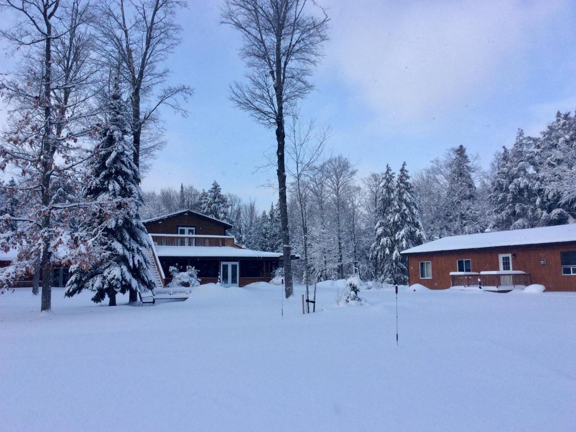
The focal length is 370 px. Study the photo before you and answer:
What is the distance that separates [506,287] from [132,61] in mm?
23585

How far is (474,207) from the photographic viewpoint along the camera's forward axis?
126 feet

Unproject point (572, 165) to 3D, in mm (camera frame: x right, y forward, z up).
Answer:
(16581, 21505, 2945)

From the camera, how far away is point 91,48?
1713cm

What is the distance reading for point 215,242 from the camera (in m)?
28.5

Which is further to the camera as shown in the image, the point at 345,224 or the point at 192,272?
the point at 345,224

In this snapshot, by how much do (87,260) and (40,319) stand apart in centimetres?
214

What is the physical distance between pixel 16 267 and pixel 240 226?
4550cm

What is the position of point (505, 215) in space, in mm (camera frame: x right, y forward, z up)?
(20317, 34486, 63)

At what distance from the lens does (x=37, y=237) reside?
36.4 feet

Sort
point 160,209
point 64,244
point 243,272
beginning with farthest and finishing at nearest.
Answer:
point 160,209
point 243,272
point 64,244

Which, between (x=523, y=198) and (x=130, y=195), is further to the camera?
(x=523, y=198)

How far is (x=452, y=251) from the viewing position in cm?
2435

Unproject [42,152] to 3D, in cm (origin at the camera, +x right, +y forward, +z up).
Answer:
(-788, 1189, 204)

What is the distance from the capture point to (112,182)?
1539 cm

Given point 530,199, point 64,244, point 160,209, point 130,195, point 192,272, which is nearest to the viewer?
point 64,244

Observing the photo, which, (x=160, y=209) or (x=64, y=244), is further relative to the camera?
(x=160, y=209)

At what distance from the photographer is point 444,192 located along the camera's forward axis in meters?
41.0

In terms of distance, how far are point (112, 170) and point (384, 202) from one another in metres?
25.5

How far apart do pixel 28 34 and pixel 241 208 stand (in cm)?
5234

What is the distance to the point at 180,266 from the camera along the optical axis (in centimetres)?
2621

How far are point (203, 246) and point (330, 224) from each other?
44.9ft

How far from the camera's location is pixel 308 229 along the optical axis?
32842 mm
